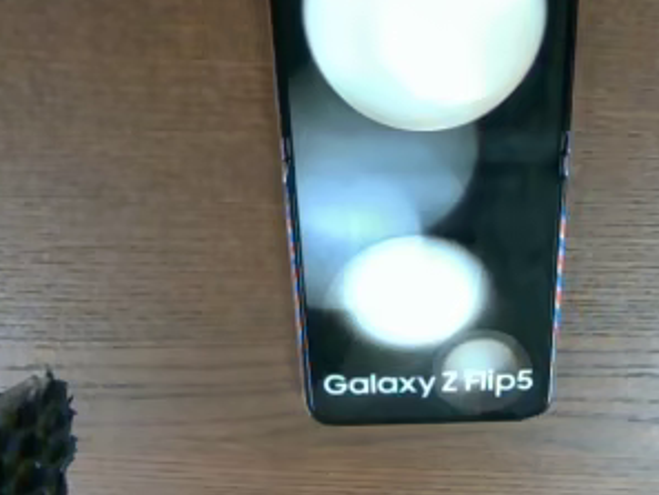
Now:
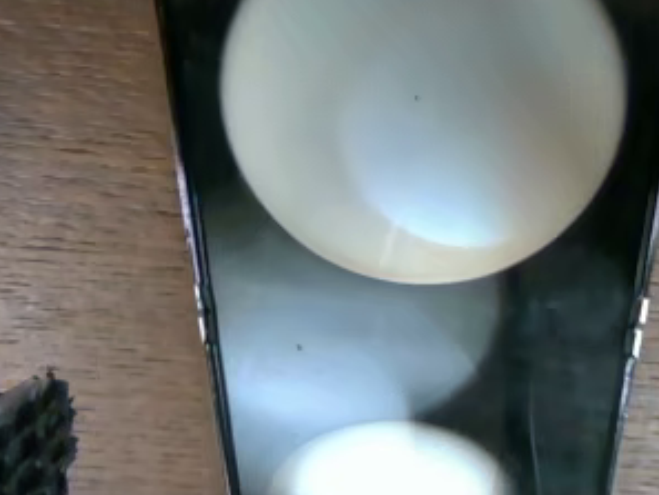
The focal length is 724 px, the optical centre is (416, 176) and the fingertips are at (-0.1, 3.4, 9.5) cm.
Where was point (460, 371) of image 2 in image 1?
[454, 194]
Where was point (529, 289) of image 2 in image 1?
[495, 131]
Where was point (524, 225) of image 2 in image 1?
[489, 87]
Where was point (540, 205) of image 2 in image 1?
[498, 73]
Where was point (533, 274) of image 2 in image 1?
[497, 120]
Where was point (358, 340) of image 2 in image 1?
[387, 174]
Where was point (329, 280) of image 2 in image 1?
[369, 131]
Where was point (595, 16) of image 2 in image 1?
out of view
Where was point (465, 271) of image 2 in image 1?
[454, 120]
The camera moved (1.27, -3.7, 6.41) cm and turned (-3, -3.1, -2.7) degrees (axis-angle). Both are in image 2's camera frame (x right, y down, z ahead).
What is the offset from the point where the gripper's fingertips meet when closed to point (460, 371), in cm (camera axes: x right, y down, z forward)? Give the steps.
Same point in image 1: (454, 194)
Lens distortion: small
With the camera's turn undone = (454, 194) rotated by (3, 3.1, 2.7) degrees = (493, 159)
Disparity in y = 159 - 371 = -212 px
Pixels from centre = 159 - 176 = -17 px
Depth = (focal length · move down - pixels from centre · move ahead) / disparity = (724 · (-3.7) - (-17) · 6.41) / (-212) = (-2678.8 - (-108.97)) / (-212) = -2569.83 / (-212) = 12.1 cm
Right of the camera = (x - centre x) · depth / focal length = (460 - 416) · 12.1 / 724 = 0.7 cm
Down from the camera = (y - centre y) · depth / focal length = (371 - 176) · 12.1 / 724 = 3.3 cm
From the fingertips = (right, down, depth) - fingertips = (0.7, 3.3, 12.1) - (-0.1, 3.4, 9.5) = (0.8, -0.1, 2.6) cm
If I closed now, would that point be between the fingertips? no
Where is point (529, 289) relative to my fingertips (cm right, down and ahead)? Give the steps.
Same point in image 1: (495, 131)
Lens distortion: small
With the camera's turn undone = (495, 131) rotated by (3, 3.1, 2.7) degrees = (538, 97)
Disparity in y = 97 - 289 = -192 px
Pixels from centre = 97 - 176 = -79 px
Depth = (focal length · move down - pixels from centre · move ahead) / disparity = (724 · (-3.7) - (-79) · 6.41) / (-192) = (-2678.8 - (-506.39)) / (-192) = -2172.41 / (-192) = 11.3 cm
Right of the camera = (x - centre x) · depth / focal length = (529 - 416) · 11.3 / 724 = 1.8 cm
Down from the camera = (y - centre y) · depth / focal length = (289 - 176) · 11.3 / 724 = 1.8 cm
From the fingertips = (right, down, depth) - fingertips = (1.8, 1.8, 11.3) - (-0.1, 3.4, 9.5) = (1.9, -1.6, 1.8) cm
If I closed now, would that point be between the fingertips? no
